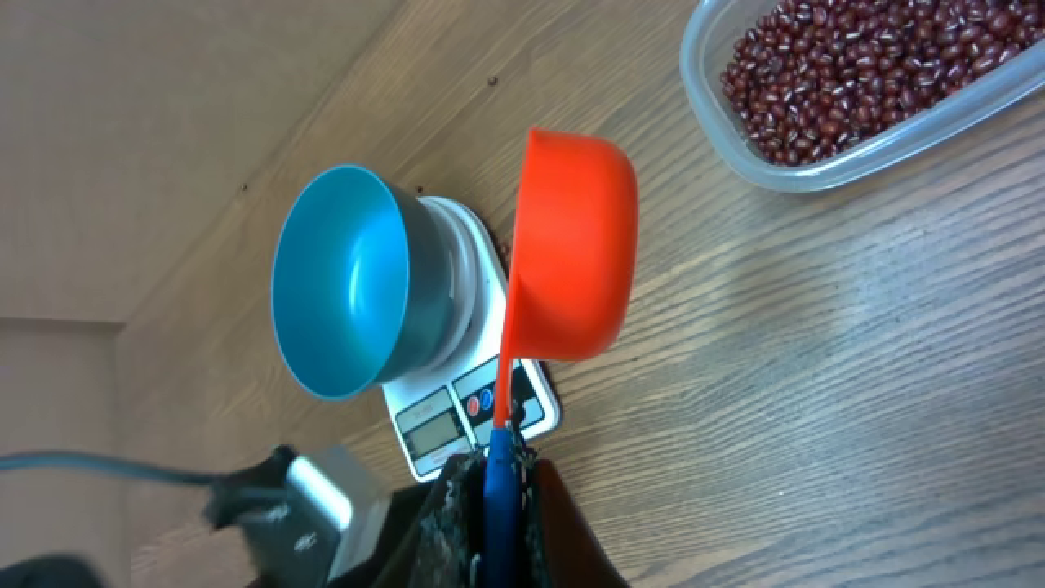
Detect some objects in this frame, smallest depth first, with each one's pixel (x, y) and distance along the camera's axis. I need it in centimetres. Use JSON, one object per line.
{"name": "clear plastic container", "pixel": [711, 33], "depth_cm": 26.2}
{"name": "white digital kitchen scale", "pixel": [443, 409], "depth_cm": 41.5}
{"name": "blue bowl", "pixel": [361, 299], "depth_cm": 45.3}

